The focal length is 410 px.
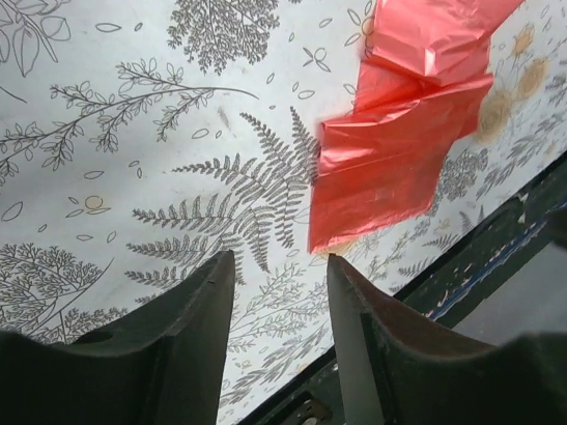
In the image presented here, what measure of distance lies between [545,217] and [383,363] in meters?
0.47

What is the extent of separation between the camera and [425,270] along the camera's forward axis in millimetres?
384

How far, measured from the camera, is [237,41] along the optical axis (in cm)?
18.3

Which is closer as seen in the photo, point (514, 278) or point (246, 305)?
point (246, 305)

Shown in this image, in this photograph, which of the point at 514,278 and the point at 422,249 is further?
the point at 514,278

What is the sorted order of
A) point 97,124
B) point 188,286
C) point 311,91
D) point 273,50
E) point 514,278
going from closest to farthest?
point 188,286 < point 97,124 < point 273,50 < point 311,91 < point 514,278

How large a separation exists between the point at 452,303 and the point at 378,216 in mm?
200

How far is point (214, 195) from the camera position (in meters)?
0.22

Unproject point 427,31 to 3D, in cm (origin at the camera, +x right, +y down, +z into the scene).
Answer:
(7.9, -9.9, 22.0)

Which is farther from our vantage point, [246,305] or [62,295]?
[246,305]

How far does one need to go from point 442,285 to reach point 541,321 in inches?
13.69

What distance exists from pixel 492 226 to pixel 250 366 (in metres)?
0.27

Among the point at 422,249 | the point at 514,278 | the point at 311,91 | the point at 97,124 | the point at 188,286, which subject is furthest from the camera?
the point at 514,278

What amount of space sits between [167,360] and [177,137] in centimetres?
14.3

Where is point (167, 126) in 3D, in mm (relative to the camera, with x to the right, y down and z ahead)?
(-53, -39, 186)

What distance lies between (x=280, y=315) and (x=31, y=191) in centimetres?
18.5

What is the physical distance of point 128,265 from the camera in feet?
0.70

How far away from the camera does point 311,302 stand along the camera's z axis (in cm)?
30.9

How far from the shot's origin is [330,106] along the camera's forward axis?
0.23 metres

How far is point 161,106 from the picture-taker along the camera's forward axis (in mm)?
180

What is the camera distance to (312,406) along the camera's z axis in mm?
393

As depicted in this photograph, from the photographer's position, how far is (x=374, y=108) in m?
0.24

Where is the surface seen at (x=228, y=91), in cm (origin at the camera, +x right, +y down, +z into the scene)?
(-2.6, -5.7, 19.2)
